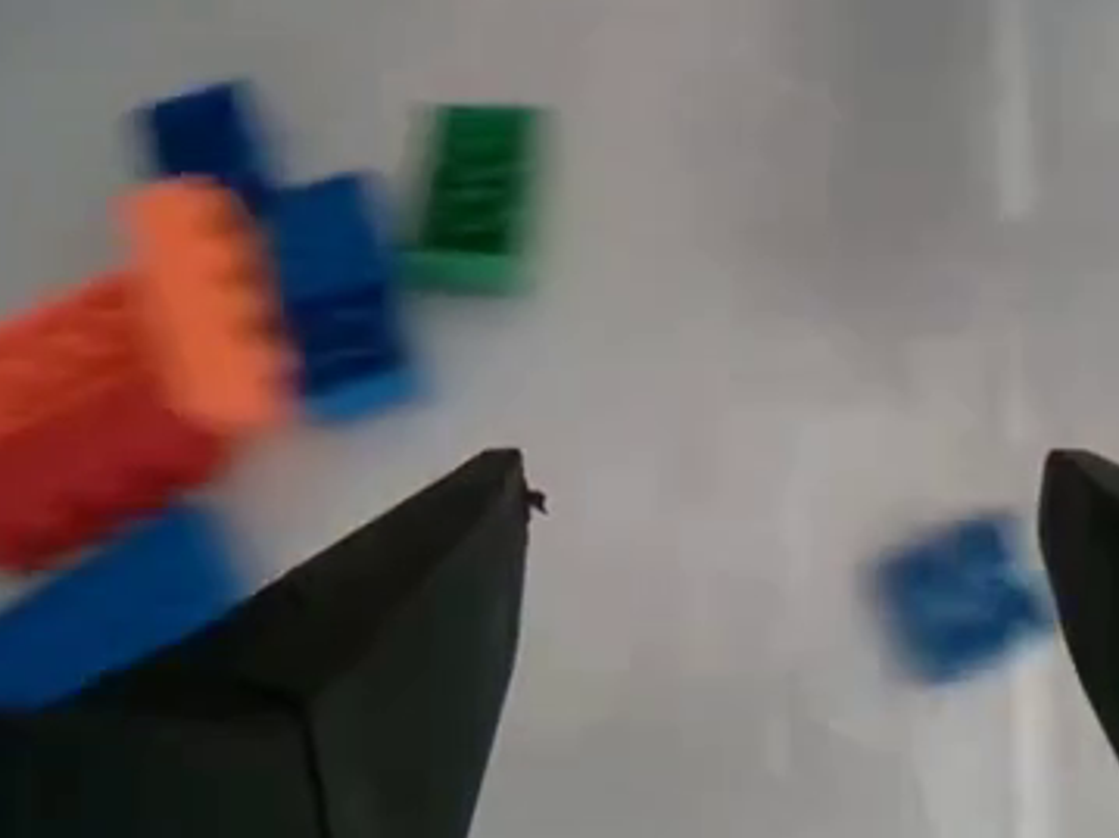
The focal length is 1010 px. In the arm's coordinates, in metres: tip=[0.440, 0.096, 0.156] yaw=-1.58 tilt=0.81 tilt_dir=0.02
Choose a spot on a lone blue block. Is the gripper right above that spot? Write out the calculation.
Lone blue block: pixel (958, 599)
Going straight down, the gripper lands at: (742, 673)
Offset right in the image ≈ 0.050 m
Offset up in the image ≈ 0.014 m
Image right, in the arm's axes = (cos(yaw), sin(yaw)) = (cos(-1.58), sin(-1.58)) = (-0.009, -1.000)
Image up, in the arm's axes = (-sin(yaw), cos(yaw)) = (1.000, -0.009)
Move = offset right × image right + offset up × image up = 0.050 × (-0.009, -1.000) + 0.014 × (1.000, -0.009) = (0.014, -0.050) m
Target = tip + move = (0.440, 0.096) + (0.014, -0.050) = (0.454, 0.046) m
Length of the move = √(0.014² + (-0.050)²) = 0.052 m
Lined up (within 0.02 m)? 0.052 ≥ 0.02, so no
